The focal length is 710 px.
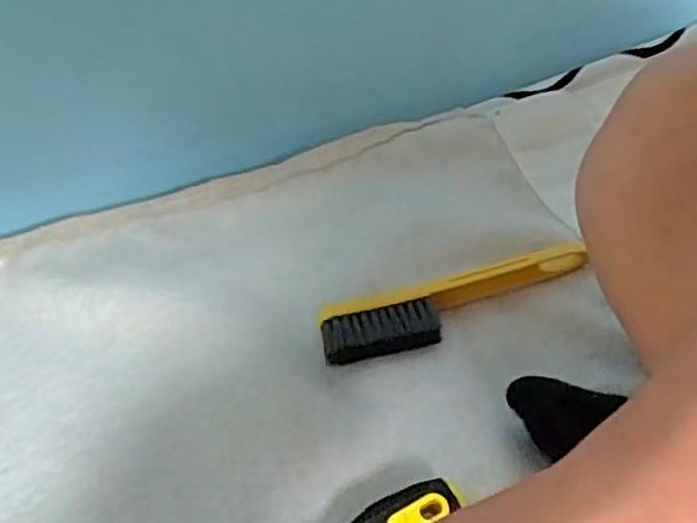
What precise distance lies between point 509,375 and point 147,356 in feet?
0.668

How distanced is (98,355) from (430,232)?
21.5 cm

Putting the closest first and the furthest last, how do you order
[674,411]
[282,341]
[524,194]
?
[674,411], [282,341], [524,194]

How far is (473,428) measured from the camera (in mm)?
365

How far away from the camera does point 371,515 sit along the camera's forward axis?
1.045ft

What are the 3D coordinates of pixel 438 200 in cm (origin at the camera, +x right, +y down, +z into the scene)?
(6.0, -4.0, 47.1)

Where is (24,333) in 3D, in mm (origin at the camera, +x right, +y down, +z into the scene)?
(-195, 43, 426)

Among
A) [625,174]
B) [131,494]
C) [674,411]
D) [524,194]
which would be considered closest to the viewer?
[674,411]

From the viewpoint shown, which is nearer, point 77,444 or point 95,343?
point 77,444

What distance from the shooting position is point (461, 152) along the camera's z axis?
493mm

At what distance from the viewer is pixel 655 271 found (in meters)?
0.283

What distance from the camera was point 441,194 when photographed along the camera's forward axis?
0.473m

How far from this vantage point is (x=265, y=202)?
48.6 cm

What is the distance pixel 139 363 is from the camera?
403 mm

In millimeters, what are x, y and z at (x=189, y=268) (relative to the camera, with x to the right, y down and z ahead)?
(-100, 4, 448)

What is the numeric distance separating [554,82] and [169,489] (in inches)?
16.23

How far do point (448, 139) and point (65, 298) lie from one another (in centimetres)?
27.3

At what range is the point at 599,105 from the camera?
538 millimetres

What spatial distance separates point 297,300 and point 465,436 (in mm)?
132

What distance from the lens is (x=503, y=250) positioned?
17.53 inches

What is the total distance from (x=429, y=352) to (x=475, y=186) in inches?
5.26

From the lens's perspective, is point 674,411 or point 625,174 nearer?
point 674,411

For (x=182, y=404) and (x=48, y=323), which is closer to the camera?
(x=182, y=404)
